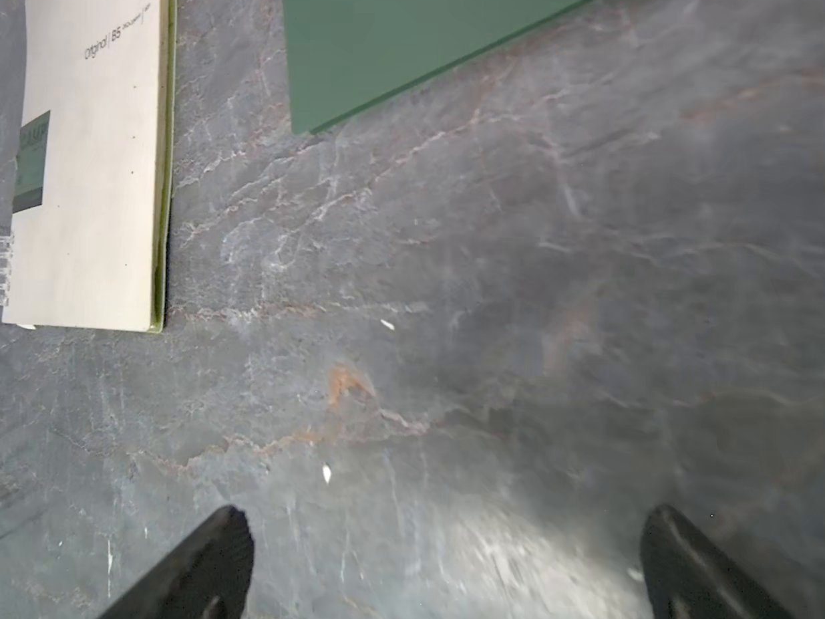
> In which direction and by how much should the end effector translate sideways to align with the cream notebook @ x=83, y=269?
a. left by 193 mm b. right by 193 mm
a. left by 193 mm
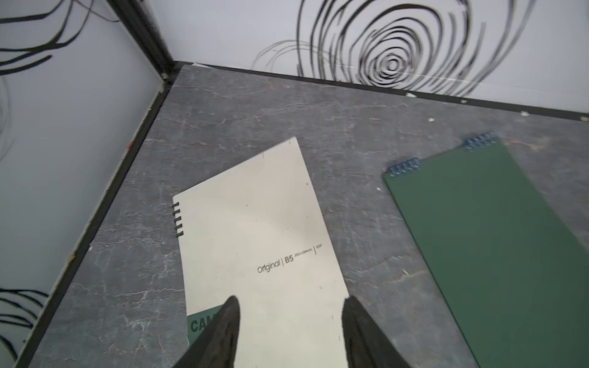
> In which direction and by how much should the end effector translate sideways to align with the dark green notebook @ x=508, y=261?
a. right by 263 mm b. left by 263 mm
a. right by 263 mm
